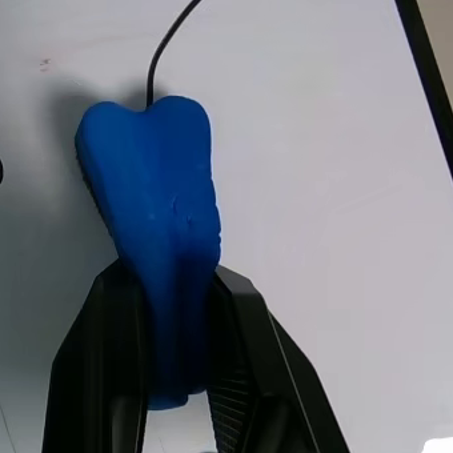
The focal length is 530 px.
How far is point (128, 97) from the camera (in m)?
0.170
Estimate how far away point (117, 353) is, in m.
0.090
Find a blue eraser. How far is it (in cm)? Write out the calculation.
Pixel: (145, 161)
Edges: (140, 113), (171, 407)
Apparent size = √((171 - 140)² + (407 - 113)²) = 296 px
Real size ≈ 6.9 cm
Depth = focal length · real size / apparent size = 530 · 6.9 / 296 = 12.4 cm
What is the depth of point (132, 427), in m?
0.082
